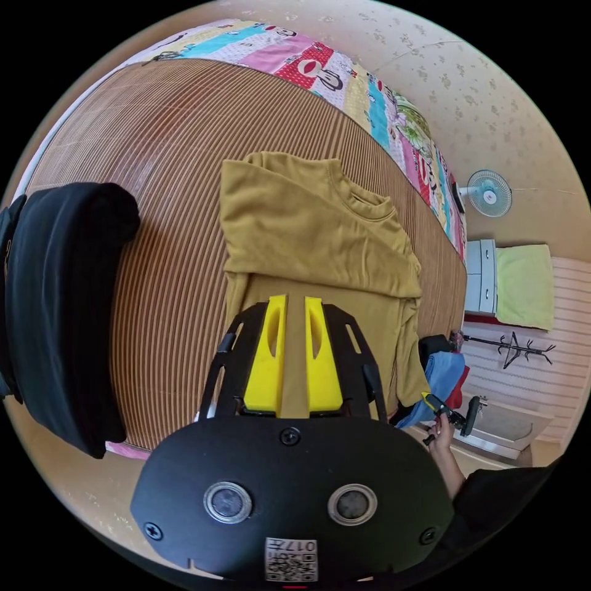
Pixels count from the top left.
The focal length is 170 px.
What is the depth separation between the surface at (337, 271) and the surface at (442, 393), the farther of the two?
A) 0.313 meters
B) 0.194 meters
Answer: B
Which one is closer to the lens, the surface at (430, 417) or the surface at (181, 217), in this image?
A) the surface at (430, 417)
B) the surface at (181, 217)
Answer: B
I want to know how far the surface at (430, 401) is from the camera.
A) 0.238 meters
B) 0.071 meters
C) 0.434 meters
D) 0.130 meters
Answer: C
